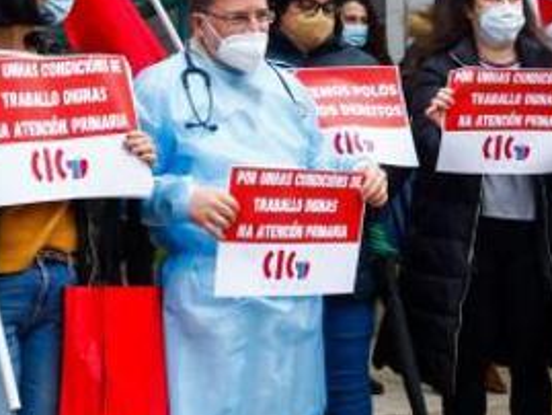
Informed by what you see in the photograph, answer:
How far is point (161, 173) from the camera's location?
3631 mm

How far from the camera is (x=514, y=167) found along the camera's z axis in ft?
13.9

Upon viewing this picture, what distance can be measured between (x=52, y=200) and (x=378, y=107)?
52.0 inches

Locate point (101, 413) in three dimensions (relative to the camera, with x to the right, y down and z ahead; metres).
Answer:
(-0.45, 0.53, 3.39)

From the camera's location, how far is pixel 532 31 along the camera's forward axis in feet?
14.8

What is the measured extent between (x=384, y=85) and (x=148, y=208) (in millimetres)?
1084

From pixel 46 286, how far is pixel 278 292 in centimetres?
62

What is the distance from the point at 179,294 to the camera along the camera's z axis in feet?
11.6

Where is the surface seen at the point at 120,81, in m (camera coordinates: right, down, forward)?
(-0.41, -0.33, 3.41)

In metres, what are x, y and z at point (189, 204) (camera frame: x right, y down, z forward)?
(-0.22, -0.01, 3.41)

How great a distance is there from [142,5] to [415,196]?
410 inches

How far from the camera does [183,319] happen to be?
3512 mm

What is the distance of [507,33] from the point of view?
4.36 metres

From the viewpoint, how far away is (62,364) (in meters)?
3.42

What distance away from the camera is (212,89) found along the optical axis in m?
3.66

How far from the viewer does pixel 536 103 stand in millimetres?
4249
